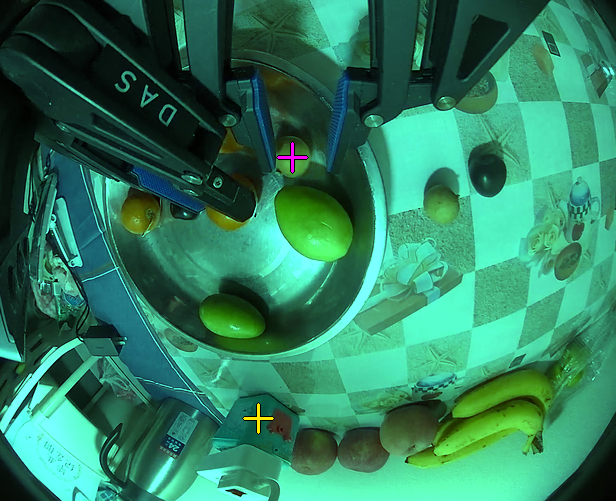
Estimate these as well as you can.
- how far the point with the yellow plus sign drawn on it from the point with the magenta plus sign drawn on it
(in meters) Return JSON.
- {"answer_m": 0.267}
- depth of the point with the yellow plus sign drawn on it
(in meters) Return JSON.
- {"answer_m": 0.224}
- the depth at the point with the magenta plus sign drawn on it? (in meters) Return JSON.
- {"answer_m": 0.116}
